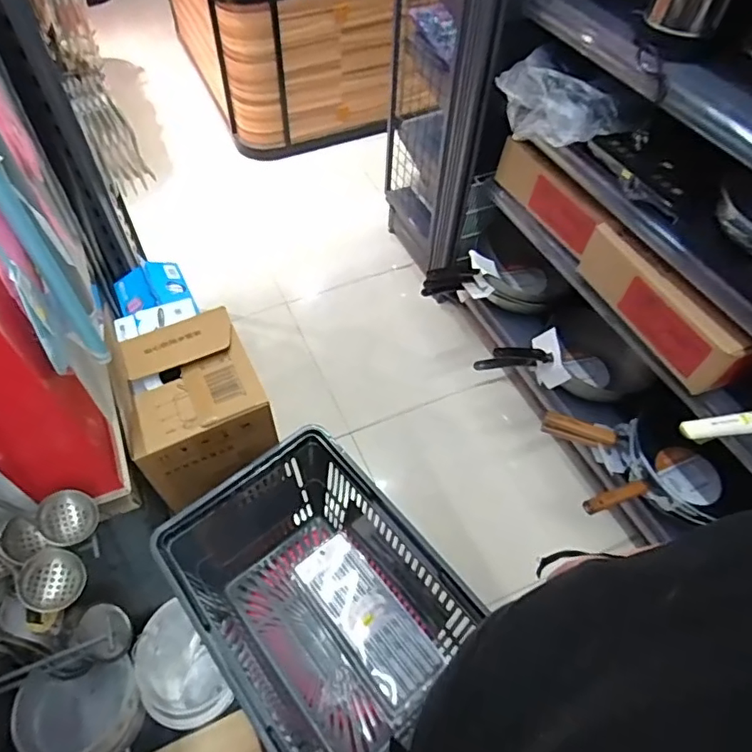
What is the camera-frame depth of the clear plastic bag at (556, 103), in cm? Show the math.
Edge pixels: (505, 109), (618, 110)
True size parallel to the image plane ≈ 25.7 cm
Size in pixels = √((618 − 505)² + (110 − 109)²) = 113 px
Focal length ≈ 550 px
Depth = focal length × true size / size in pixels = 550 × 25.7 / 113 = 125.1 cm
